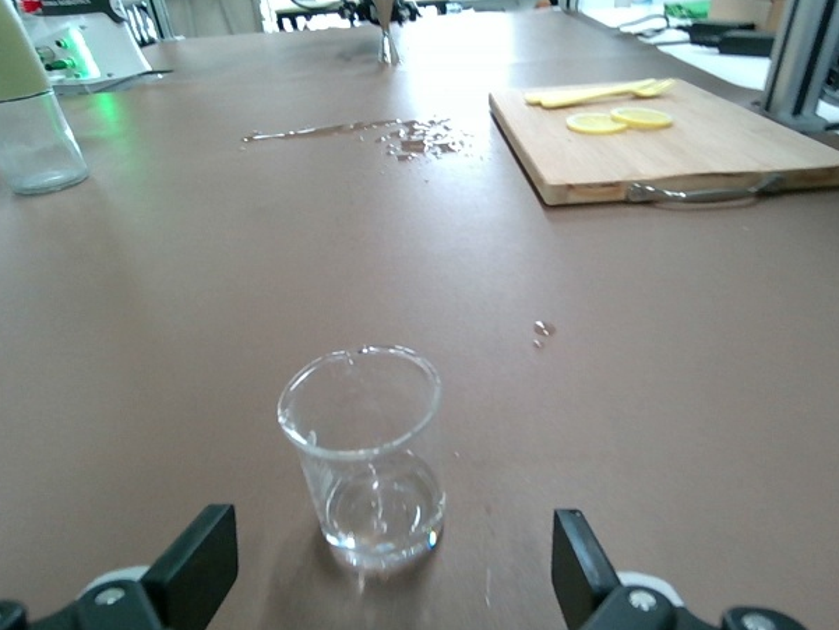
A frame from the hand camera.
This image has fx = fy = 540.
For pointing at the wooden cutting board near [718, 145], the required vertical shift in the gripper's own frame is up.
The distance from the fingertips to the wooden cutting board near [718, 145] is 427 millimeters.
